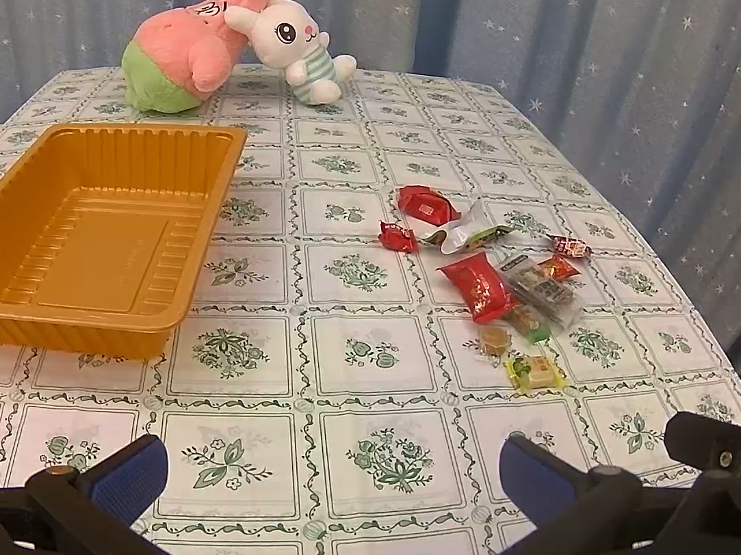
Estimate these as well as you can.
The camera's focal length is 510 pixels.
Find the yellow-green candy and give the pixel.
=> (535, 371)
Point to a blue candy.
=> I don't see the blue candy anywhere in the frame.
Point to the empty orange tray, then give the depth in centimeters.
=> (89, 240), 42.0 cm
